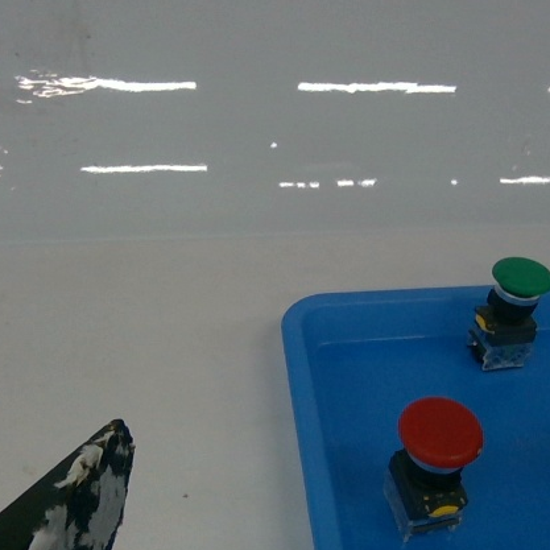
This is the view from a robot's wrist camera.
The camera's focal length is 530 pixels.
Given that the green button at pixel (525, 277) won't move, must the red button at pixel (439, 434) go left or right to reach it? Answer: right
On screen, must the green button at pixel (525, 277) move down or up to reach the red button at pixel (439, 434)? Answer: down
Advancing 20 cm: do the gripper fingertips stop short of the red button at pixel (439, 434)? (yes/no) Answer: No.
